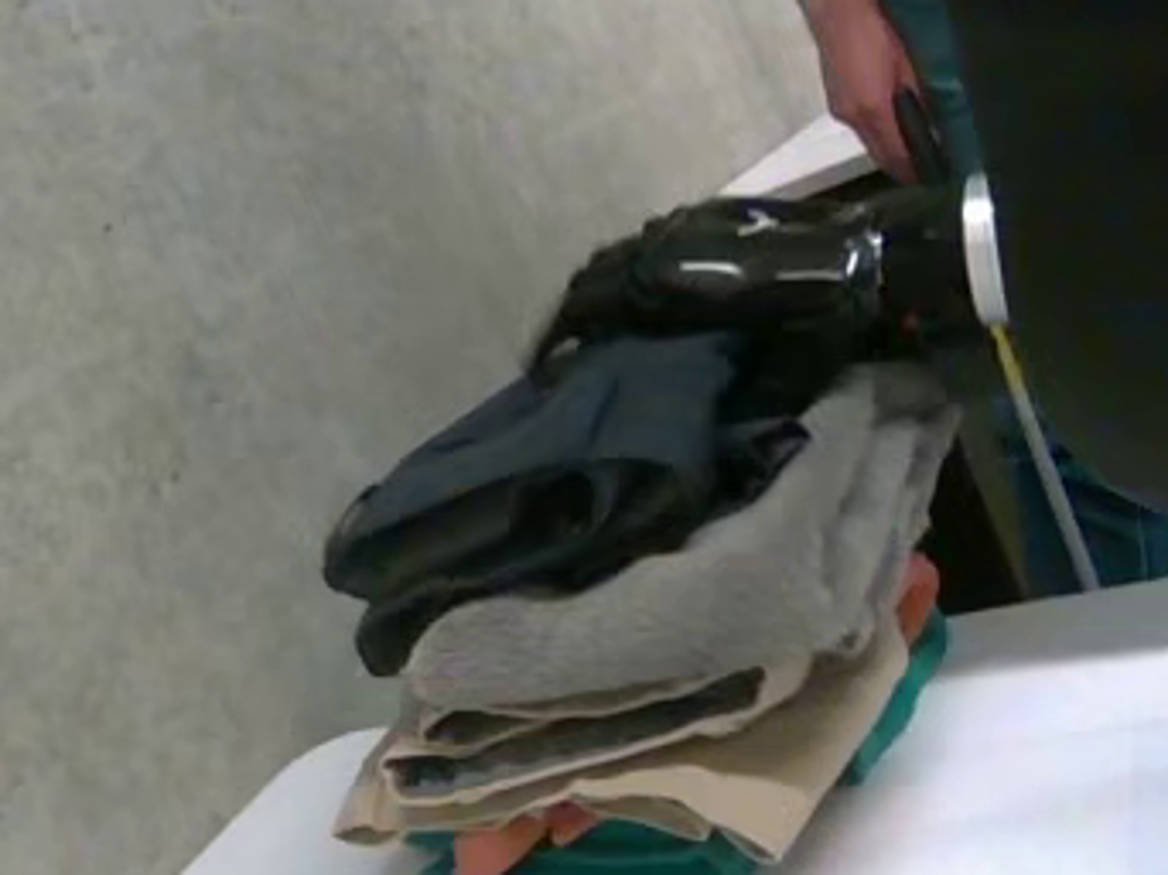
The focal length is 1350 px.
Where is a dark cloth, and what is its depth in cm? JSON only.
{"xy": [592, 466], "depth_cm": 51.8}
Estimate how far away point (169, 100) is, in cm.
103.2
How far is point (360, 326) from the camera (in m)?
1.14
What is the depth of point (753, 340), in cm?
57.0
